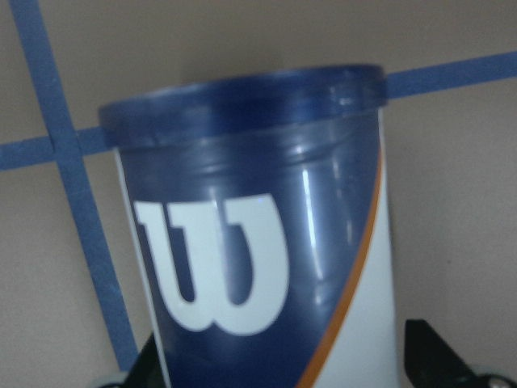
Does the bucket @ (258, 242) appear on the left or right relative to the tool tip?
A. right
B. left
B
